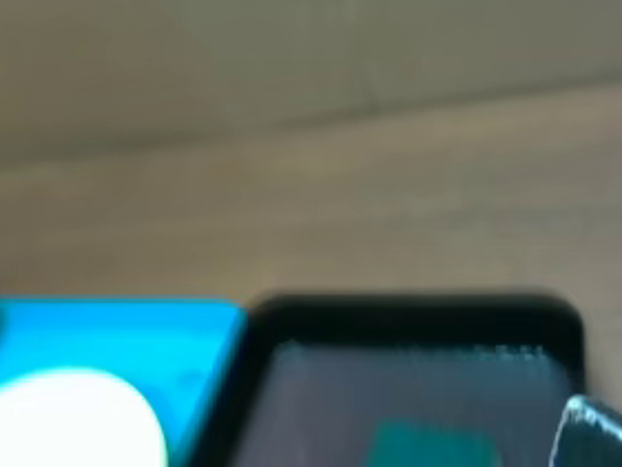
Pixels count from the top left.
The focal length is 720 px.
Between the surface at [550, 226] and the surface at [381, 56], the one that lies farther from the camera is the surface at [381, 56].
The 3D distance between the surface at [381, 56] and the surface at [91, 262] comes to 31 cm.
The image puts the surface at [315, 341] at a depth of 45 cm.
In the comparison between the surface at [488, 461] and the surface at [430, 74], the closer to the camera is the surface at [488, 461].
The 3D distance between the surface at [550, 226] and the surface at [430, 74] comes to 20 cm.
